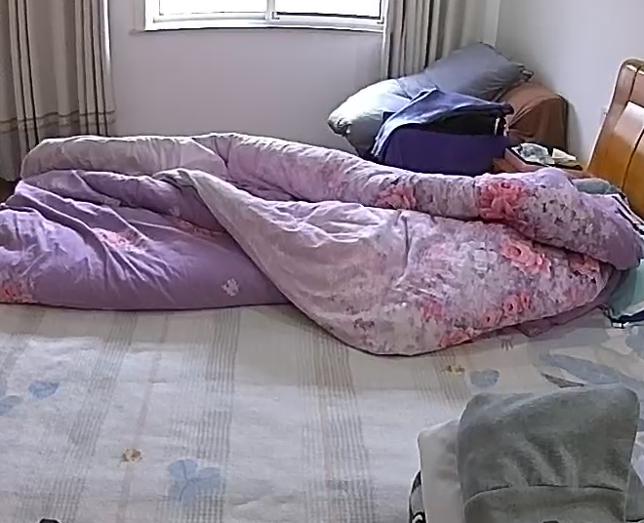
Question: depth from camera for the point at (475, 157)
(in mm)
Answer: Approximately 2638 millimeters.

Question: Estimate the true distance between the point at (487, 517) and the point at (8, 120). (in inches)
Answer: About 144.9 inches.

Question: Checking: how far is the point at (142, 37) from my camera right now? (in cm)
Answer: Maybe 335.9 centimeters.

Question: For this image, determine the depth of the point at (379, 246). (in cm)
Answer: I'd say 133.8 centimeters.

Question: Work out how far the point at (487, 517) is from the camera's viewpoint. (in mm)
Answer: Somewhere near 598 millimeters.

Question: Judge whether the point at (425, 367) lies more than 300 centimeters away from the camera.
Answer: no

